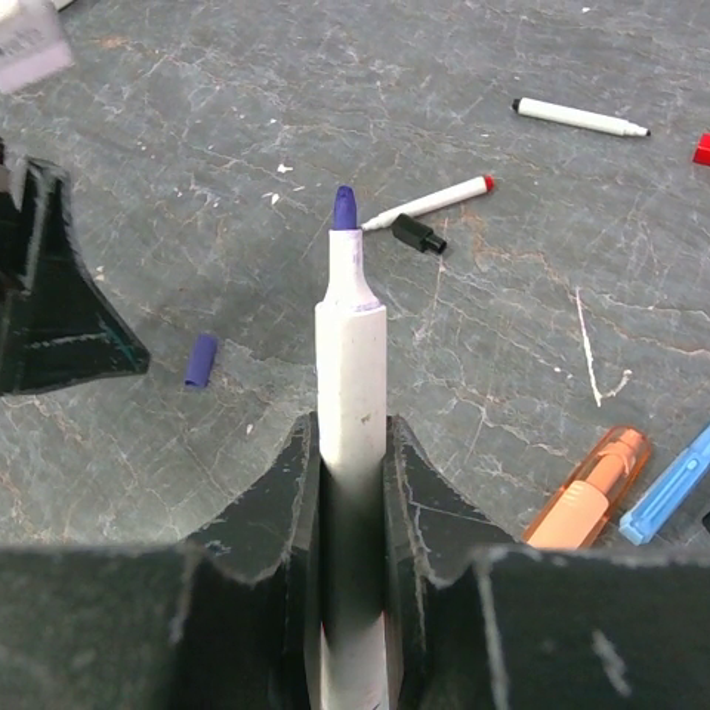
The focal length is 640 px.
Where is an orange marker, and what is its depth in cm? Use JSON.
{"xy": [564, 528], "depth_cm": 29.0}
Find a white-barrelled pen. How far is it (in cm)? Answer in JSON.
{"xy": [530, 107], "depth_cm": 40.0}
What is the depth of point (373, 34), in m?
0.468
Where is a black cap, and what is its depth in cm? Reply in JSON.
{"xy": [411, 232], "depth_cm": 37.6}
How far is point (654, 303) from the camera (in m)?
0.338
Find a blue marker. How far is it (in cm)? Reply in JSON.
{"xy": [656, 506], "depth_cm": 27.6}
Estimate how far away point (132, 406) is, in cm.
38.2
